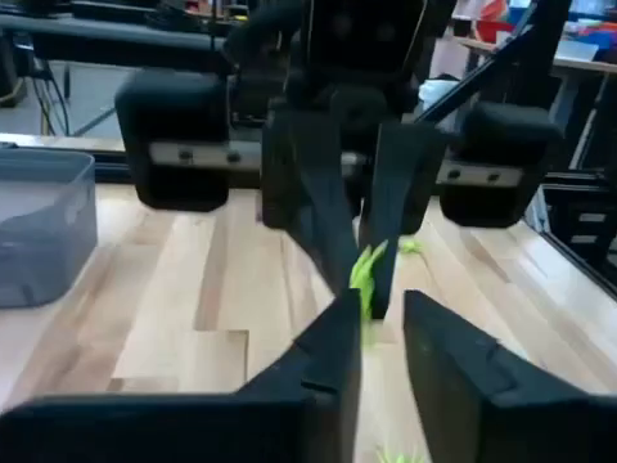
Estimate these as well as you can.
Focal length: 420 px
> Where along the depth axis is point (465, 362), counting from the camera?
0.065m
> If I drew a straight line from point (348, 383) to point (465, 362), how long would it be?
0.019m
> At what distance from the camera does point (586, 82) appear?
1.961m
